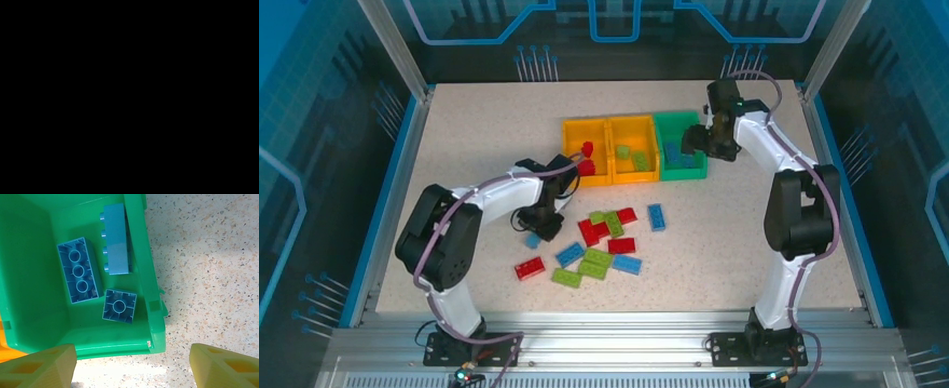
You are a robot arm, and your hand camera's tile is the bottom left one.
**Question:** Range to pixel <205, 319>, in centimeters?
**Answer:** approximately 17.3 centimeters

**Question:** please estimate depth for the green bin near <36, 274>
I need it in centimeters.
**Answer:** approximately 15.0 centimeters

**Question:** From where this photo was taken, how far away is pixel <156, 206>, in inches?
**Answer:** approximately 6.6 inches

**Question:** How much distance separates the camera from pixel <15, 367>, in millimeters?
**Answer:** approximately 66 millimeters

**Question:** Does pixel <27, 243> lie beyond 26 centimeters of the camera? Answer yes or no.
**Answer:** no

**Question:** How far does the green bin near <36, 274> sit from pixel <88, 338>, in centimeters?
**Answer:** approximately 8.0 centimeters

